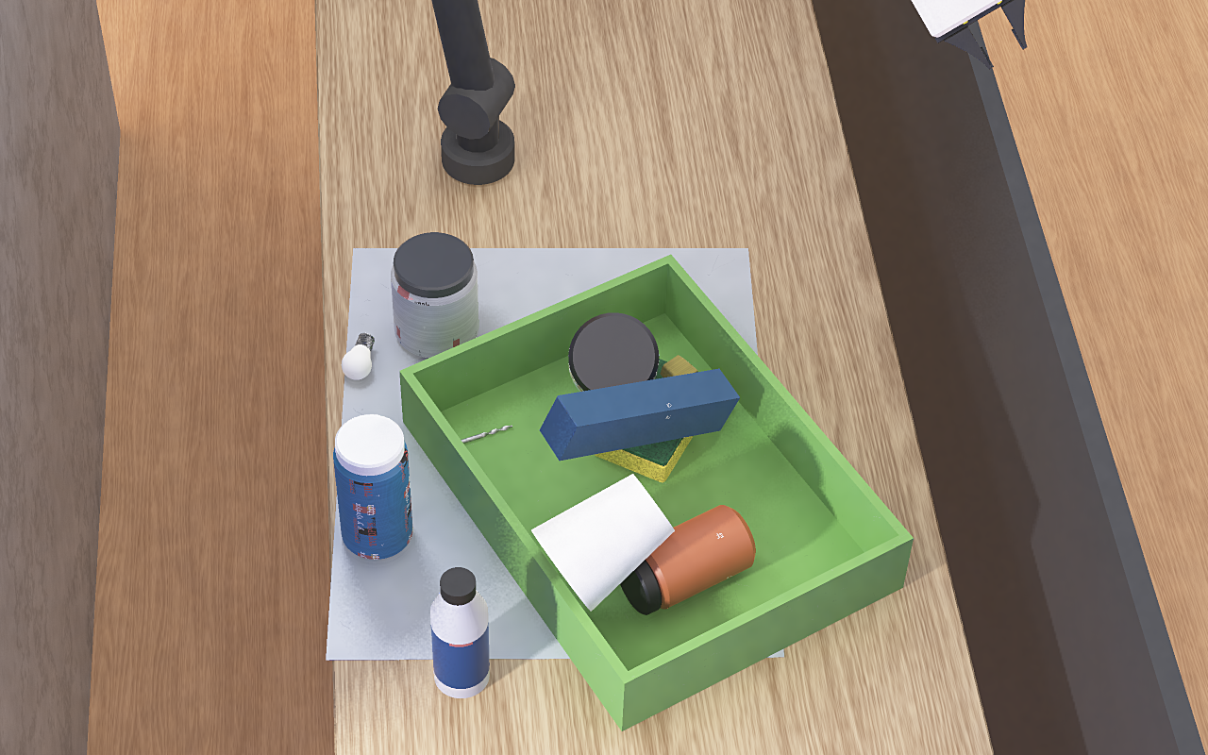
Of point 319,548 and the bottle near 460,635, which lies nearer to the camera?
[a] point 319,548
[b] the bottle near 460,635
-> b
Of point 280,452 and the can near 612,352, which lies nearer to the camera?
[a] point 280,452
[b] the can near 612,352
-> b
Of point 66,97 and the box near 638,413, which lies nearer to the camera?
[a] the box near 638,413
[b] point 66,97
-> a
